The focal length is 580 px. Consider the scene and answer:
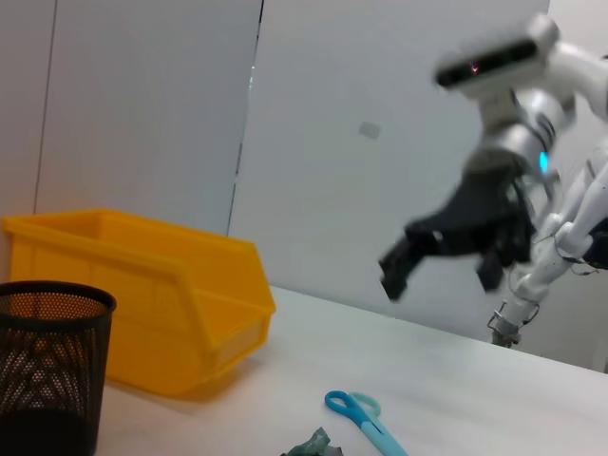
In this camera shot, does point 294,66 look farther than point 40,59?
Yes

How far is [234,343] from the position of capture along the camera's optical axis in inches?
19.84

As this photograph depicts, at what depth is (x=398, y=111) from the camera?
0.826m

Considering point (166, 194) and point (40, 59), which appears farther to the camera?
point (166, 194)

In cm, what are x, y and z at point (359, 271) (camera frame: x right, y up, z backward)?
(9.3, -6.1, -87.0)

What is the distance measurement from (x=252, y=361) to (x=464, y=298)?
0.370m

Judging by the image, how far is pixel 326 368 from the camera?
615 millimetres

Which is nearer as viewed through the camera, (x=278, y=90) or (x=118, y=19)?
(x=118, y=19)

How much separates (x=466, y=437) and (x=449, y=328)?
33.6cm

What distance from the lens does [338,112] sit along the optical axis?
2.791ft

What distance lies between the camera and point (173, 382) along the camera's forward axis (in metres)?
0.481

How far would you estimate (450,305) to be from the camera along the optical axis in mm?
838

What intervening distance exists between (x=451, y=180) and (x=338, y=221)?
17.3cm

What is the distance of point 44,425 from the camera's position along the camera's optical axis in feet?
1.172

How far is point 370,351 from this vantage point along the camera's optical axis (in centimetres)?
68.7

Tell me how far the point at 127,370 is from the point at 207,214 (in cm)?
39.0

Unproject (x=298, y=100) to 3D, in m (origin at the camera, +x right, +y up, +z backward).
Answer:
(0.002, 0.195, -0.865)
